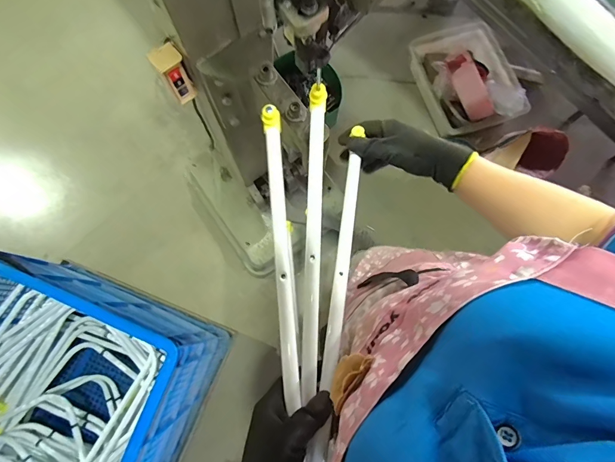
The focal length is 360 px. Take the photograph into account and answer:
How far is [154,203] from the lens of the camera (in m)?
1.462

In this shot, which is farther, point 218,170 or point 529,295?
point 218,170

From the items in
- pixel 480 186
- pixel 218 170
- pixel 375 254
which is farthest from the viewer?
pixel 218 170

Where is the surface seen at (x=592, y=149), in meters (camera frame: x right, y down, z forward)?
(1.176, -0.338, 1.480)

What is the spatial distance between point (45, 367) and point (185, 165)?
0.844 meters

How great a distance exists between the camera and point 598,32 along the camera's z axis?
0.652 meters

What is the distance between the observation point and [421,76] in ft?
5.201

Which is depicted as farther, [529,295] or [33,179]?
[33,179]

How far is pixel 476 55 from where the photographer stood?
65.51 inches

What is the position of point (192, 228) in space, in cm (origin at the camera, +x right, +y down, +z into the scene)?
(-47.2, -1.3, 145.8)

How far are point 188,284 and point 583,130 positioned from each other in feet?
5.635

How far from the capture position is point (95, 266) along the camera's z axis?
4.642 ft

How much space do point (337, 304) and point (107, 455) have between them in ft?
3.315

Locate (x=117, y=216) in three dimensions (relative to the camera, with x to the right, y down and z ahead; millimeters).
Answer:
(-796, -63, 1488)

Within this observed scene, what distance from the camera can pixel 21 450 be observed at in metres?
1.010

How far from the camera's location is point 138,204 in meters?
1.473

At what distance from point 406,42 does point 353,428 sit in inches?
71.19

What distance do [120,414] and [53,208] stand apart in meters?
0.964

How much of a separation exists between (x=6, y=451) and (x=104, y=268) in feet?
2.032

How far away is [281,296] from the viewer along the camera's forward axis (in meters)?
0.383

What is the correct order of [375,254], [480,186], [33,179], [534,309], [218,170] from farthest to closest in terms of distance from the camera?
1. [33,179]
2. [218,170]
3. [375,254]
4. [480,186]
5. [534,309]

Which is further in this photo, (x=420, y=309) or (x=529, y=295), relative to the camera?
(x=420, y=309)

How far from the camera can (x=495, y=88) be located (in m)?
1.535
